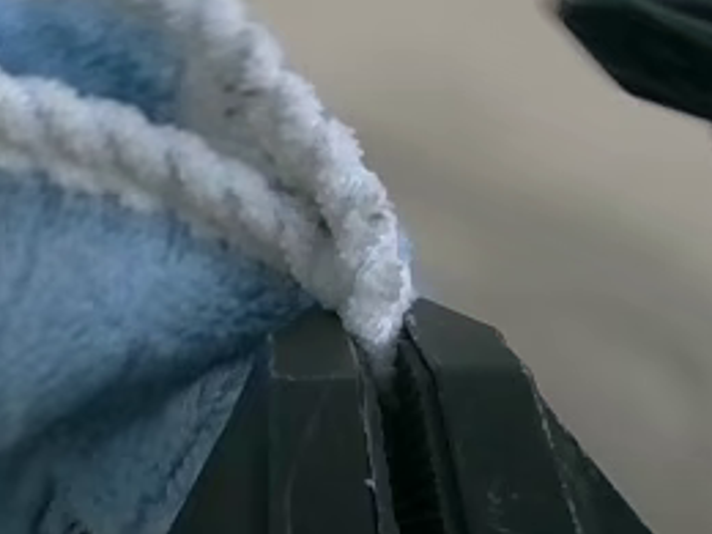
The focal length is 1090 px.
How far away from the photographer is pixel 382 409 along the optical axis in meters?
0.083

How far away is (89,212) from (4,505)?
0.109 feet

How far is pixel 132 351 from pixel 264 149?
0.073 feet

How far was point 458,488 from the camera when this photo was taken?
70 mm

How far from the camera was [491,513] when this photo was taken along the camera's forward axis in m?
0.068

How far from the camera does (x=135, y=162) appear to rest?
0.296 ft

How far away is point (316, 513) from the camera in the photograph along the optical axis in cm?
6.7

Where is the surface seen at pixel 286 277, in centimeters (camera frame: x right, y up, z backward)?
(-0.6, -0.1, -9.5)

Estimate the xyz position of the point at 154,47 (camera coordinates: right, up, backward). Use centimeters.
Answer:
(-1.9, 2.0, -9.9)

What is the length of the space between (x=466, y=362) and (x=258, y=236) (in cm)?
2.3

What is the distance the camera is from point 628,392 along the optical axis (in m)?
0.354

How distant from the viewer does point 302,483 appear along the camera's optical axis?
6.9 centimetres

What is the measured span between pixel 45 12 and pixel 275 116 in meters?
0.026

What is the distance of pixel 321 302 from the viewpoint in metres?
0.091

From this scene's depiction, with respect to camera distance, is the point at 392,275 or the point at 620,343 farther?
the point at 620,343

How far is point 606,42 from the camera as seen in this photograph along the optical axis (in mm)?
258

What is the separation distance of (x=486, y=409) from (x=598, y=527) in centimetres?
1.1

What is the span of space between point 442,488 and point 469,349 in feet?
0.047

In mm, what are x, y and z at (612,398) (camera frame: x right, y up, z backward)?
(80, -41, -348)
